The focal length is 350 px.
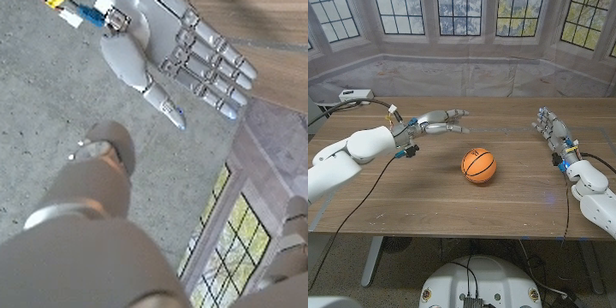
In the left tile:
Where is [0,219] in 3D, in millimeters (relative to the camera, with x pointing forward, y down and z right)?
(937, 140, -318)

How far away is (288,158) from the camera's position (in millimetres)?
749

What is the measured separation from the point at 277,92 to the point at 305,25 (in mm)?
354

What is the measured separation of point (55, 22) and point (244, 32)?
1.503ft

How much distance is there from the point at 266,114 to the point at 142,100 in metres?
0.318

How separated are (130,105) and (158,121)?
7.9 cm

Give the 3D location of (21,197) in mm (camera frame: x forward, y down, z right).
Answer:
(941, 96, -279)

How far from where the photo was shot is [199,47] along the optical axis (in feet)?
1.506

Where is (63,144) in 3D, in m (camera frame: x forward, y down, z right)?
(0.938, -0.017, -0.192)

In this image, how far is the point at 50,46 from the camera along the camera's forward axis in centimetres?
88.7

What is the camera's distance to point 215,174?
41.91 inches

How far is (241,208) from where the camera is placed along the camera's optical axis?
82.6cm

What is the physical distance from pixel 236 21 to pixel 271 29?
8.2 cm

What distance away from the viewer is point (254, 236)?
0.758 metres

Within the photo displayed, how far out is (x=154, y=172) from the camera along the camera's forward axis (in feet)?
3.312

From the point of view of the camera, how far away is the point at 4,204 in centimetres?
93.3

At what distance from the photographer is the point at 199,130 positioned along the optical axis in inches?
39.96
